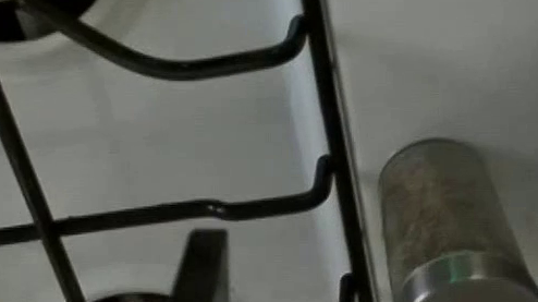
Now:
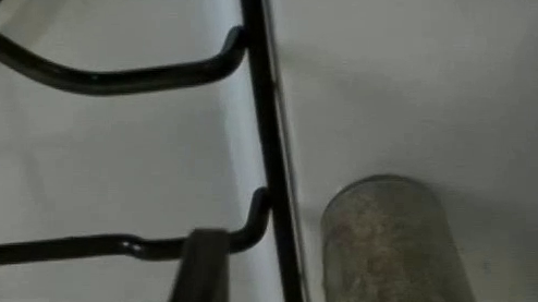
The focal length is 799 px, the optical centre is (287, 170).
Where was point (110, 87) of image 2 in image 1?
[196, 73]
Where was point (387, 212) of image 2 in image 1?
[436, 170]
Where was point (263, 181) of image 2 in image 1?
[325, 150]
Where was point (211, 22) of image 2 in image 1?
[275, 13]
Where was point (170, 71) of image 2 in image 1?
[245, 57]
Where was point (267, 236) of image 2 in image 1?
[331, 196]
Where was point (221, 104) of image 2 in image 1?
[286, 84]
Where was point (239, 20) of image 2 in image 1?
[299, 10]
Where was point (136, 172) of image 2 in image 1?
[213, 147]
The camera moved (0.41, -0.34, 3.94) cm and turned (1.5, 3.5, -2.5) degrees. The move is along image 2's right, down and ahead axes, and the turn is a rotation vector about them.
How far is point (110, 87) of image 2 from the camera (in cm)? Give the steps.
Same point in image 1: (196, 73)
Lens distortion: small
Corrected for the turn = (196, 73) rotated by (-1.5, -3.5, 2.5) degrees = (150, 88)
Parallax in x = 150 - 110 = 40 px
Pixels from centre = 150 - 287 = -137 px
Depth = (focal length × move right - pixels from centre × move ahead) / parallax = (799 × 0.41 - (-137) × 3.94) / 40 = (327.59 - (-539.78)) / 40 = 867.37 / 40 = 21.7 cm
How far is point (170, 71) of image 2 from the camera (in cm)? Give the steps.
Same point in image 1: (245, 57)
Lens distortion: small
Corrected for the turn = (245, 57) rotated by (-1.5, -3.5, 2.5) degrees = (201, 75)
Parallax in x = 201 - 170 = 31 px
Pixels from centre = 201 - 287 = -86 px
Depth = (focal length × move right - pixels from centre × move ahead) / parallax = (799 × 0.41 - (-86) × 3.94) / 31 = (327.59 - (-338.84)) / 31 = 666.43 / 31 = 21.5 cm
